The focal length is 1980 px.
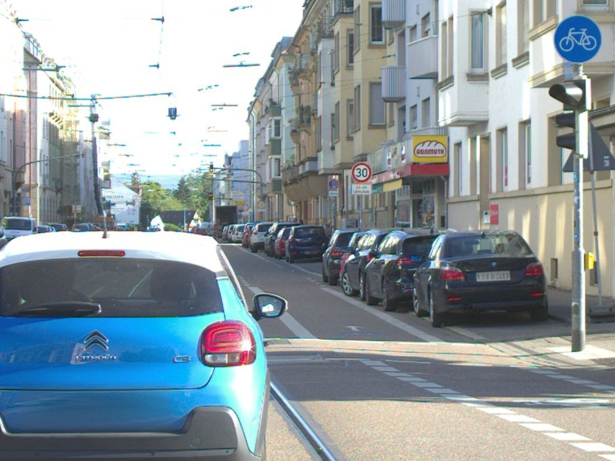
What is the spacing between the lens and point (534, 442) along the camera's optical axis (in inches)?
566

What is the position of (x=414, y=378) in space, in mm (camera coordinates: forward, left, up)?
(20542, -1107, -1523)

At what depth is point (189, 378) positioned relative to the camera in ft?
30.5

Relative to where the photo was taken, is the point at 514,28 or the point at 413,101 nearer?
the point at 514,28

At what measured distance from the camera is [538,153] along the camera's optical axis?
1859 inches

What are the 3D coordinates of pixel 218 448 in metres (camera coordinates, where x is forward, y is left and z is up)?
(9.24, 0.42, -1.01)

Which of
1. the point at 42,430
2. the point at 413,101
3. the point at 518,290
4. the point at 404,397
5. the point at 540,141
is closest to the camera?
the point at 42,430

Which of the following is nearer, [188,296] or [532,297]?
[188,296]

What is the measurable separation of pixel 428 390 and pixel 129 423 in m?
9.89

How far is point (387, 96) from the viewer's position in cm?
7843

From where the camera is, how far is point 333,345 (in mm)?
25705

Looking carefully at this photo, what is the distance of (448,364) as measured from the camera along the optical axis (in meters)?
22.5

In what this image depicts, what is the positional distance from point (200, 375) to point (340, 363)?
13.1 meters

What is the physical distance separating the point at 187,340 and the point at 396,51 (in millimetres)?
69555

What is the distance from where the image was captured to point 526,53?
48429 millimetres

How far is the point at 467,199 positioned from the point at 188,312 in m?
50.0

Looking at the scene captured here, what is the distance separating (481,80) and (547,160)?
205 inches

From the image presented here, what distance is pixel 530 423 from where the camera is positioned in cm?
1580

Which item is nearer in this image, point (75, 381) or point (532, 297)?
point (75, 381)

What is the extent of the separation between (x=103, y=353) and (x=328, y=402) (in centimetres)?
832

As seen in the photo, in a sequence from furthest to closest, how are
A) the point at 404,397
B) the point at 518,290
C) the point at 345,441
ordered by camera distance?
the point at 518,290 → the point at 404,397 → the point at 345,441

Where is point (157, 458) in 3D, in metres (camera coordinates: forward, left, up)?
(9.21, 0.70, -1.06)

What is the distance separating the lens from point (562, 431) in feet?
50.1
